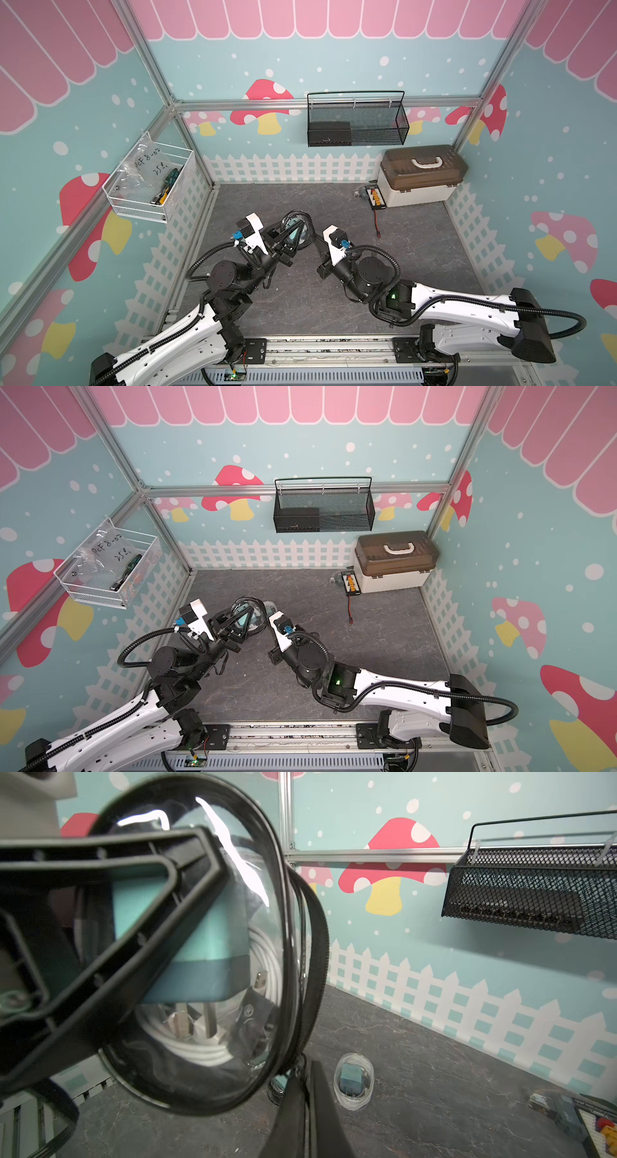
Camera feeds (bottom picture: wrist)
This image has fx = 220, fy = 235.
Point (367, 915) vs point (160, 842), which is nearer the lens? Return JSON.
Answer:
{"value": "point (160, 842)"}
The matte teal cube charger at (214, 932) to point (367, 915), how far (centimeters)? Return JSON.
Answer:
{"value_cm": 66.3}
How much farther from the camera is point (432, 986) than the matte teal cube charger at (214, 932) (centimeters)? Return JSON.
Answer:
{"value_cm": 54.3}
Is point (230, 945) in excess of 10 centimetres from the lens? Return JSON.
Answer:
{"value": false}
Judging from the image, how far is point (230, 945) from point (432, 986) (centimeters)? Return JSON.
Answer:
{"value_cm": 67.0}
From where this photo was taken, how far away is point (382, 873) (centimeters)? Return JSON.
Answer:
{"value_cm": 61.0}
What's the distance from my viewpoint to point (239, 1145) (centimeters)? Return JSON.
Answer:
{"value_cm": 37.0}
